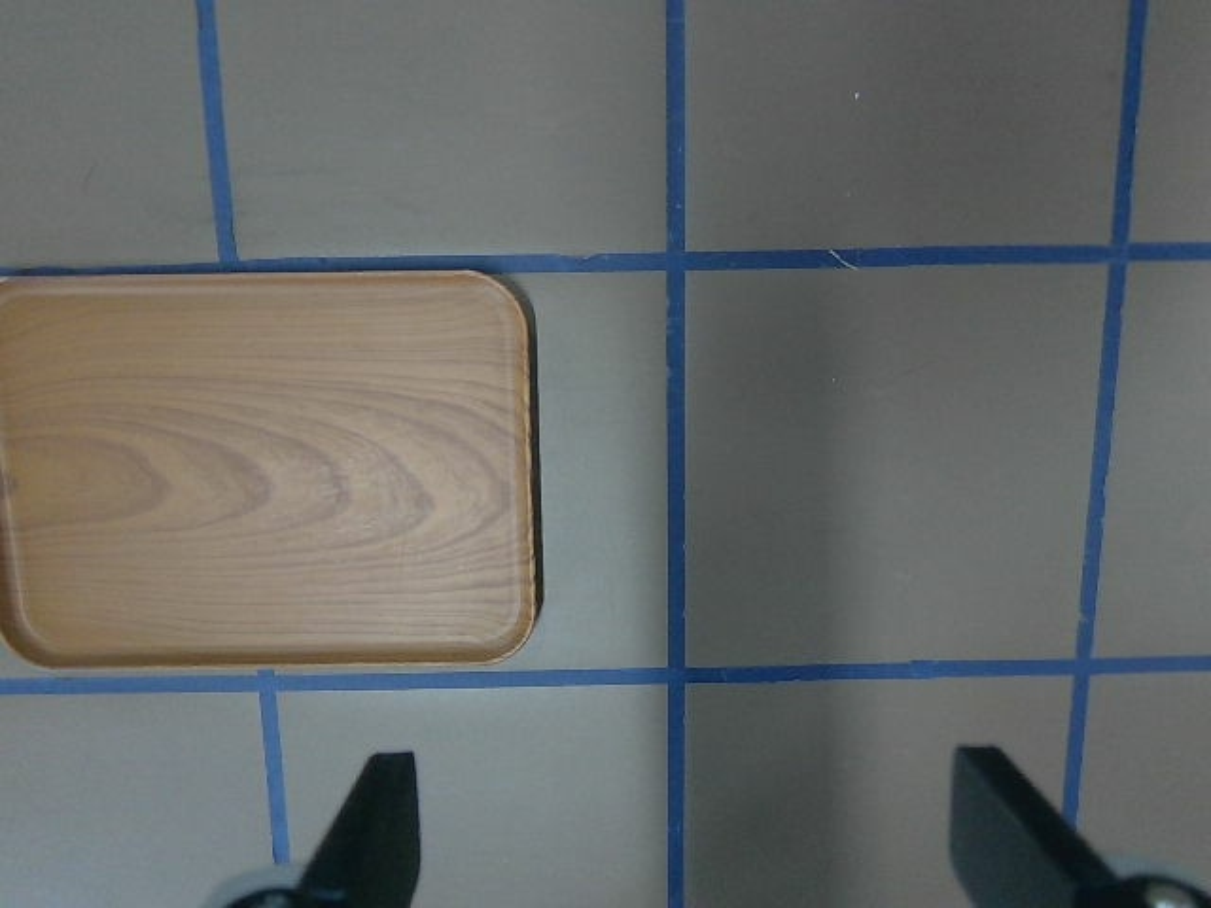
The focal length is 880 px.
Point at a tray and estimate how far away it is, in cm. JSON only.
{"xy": [262, 468], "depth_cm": 49.4}
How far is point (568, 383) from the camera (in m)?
0.488
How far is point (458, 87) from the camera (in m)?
0.460
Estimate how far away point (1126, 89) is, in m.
0.464
